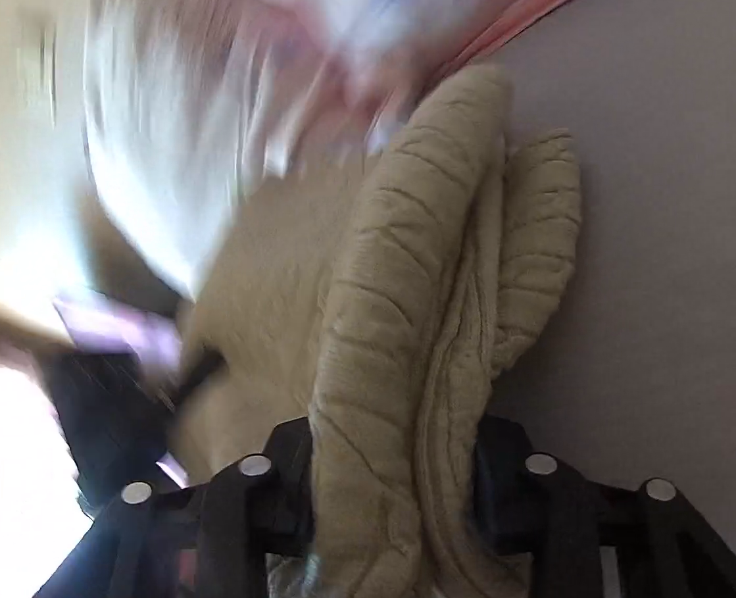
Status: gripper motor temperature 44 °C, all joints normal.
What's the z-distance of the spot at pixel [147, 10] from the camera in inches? Roughly 8.7 inches
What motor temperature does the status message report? 44 °C
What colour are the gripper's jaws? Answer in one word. Black
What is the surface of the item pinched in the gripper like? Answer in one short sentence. It is soft and ribbed, with many wrinkles and creases running across it.
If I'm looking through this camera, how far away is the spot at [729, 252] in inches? Roughly 2.7 inches
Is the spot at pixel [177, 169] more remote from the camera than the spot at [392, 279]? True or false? True
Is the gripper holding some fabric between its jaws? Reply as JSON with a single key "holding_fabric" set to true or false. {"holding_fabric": true}
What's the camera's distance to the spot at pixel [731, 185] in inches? Roughly 2.7 inches
